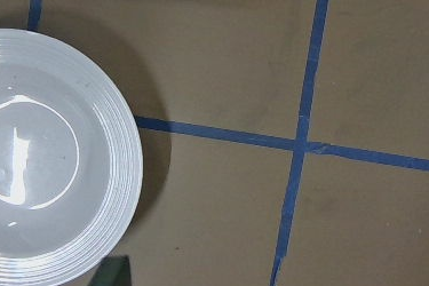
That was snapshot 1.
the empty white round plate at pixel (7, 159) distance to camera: 0.461m
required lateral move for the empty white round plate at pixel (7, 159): left
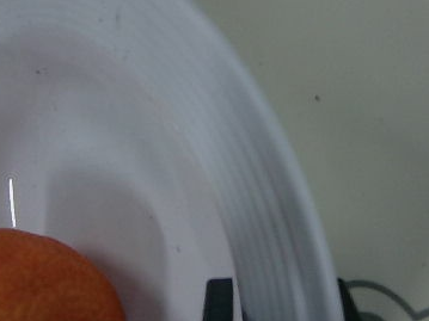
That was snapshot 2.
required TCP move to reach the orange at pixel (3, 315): left: 0.080m, down: 0.002m and forward: 0.002m
